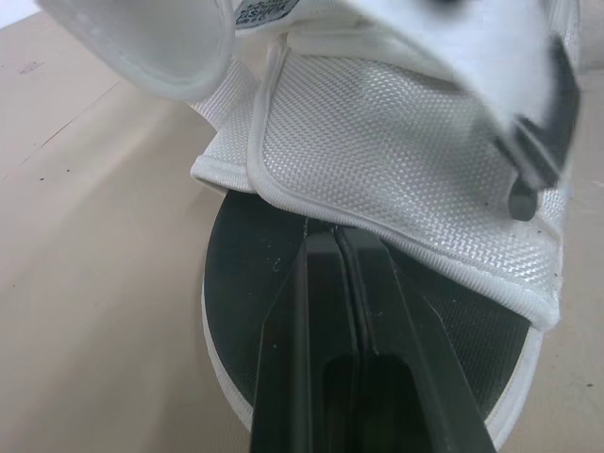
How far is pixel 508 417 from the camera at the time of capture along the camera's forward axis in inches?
3.33

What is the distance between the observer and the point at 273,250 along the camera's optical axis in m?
0.105

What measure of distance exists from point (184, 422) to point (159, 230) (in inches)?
3.07

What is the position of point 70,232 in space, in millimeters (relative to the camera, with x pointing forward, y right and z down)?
(164, -104, 2)

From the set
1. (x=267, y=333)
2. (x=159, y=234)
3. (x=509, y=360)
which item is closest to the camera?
(x=267, y=333)

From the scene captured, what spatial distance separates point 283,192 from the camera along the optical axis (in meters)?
0.094

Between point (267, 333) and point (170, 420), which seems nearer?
point (267, 333)

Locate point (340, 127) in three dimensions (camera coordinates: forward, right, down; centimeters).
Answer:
(9.5, 1.0, -2.6)

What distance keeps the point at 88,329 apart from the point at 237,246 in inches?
2.59

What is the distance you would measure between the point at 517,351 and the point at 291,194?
6.5 centimetres

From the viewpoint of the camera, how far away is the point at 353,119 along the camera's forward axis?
0.312ft

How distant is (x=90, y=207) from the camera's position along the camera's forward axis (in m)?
0.174

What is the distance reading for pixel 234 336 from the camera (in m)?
0.095

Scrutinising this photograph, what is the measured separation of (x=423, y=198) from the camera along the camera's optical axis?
0.279 feet

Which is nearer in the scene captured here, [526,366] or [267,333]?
[267,333]

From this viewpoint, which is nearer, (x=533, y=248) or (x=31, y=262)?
(x=533, y=248)

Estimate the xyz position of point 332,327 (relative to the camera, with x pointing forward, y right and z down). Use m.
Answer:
(0.059, 0.005, 0.016)

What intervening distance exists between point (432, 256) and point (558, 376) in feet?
0.168

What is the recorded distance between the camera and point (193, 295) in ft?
0.420

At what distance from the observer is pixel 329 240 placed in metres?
0.078

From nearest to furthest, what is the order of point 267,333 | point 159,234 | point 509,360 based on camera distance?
point 267,333
point 509,360
point 159,234

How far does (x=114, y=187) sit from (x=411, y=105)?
0.148 meters
